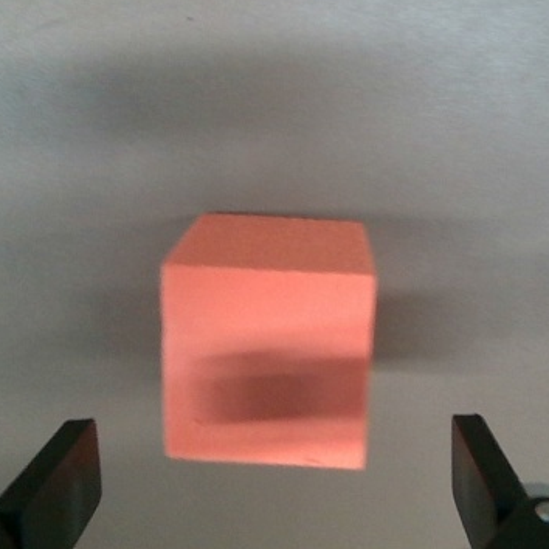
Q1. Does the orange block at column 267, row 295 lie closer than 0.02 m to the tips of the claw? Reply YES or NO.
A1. NO.

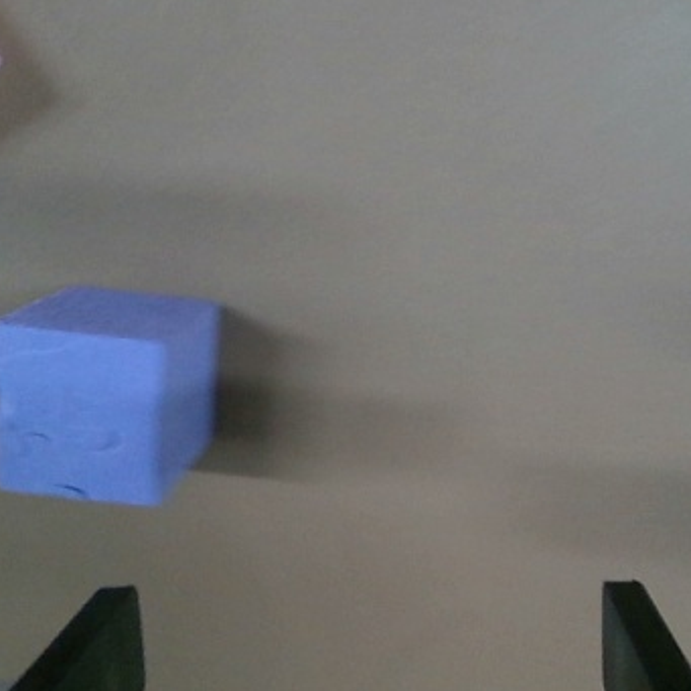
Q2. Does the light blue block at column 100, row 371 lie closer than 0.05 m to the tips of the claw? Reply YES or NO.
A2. NO.

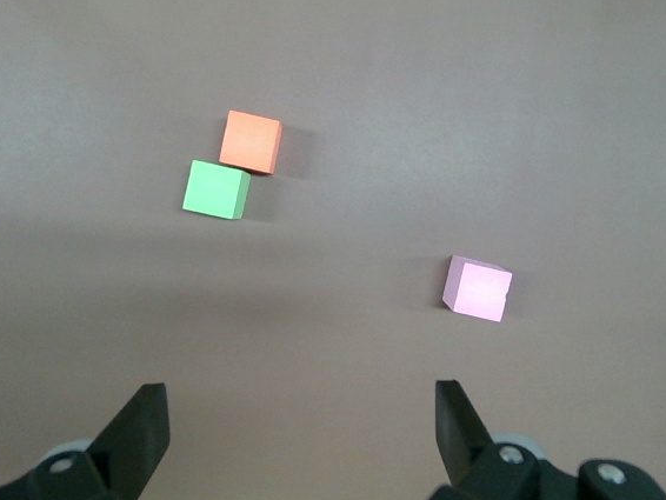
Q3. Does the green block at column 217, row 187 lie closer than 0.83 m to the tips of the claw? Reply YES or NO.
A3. YES.

